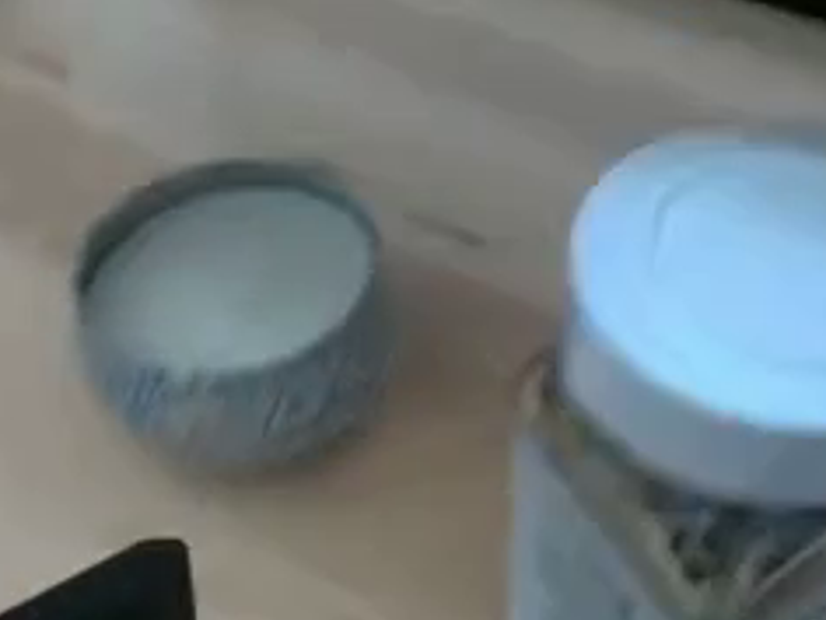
Which is narrower when measured in real life, the small round tin at (232, 310) or the white lid?

the white lid

Seen from the wrist camera, is moving the small round tin at (232, 310) toward the white lid a move to the right or to the left?

right

If the gripper picked up the white lid, would it bring it closer to the camera or farther from the camera to place it at the small round tin at (232, 310)?

farther

